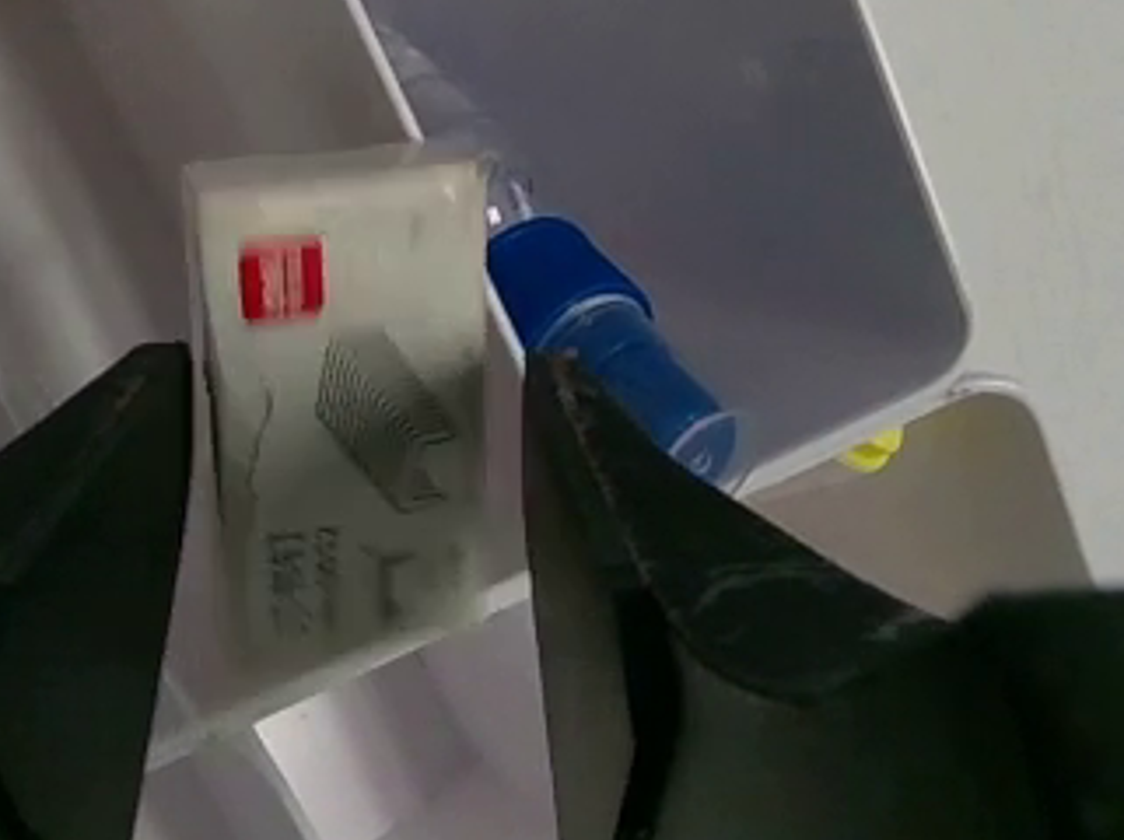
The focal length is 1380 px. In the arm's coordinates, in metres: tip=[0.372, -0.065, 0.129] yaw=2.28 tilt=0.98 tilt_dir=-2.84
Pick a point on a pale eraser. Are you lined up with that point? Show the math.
Pale eraser: at (337, 260)
Going straight down, the gripper lands at: (351, 374)
Offset right in the image ≈ -0.010 m
Offset up in the image ≈ 0.013 m
Image right, in the arm's axes = (cos(yaw), sin(yaw)) = (cos(2.28), sin(2.28)) = (-0.651, 0.759)
Image up, in the arm's axes = (-sin(yaw), cos(yaw)) = (-0.759, -0.651)
Move = offset right * image right + offset up * image up = -0.010 * (-0.651, 0.759) + 0.013 * (-0.759, -0.651) = (-0.003, -0.016) m
New position = tip + move = (0.372, -0.065) + (-0.003, -0.016) = (0.369, -0.081) m
Distance to move = sqrt((-0.003)^2 + (-0.016)^2) = 0.016 m
Lined up (within 0.02 m)? 0.016 < 0.02, so yes
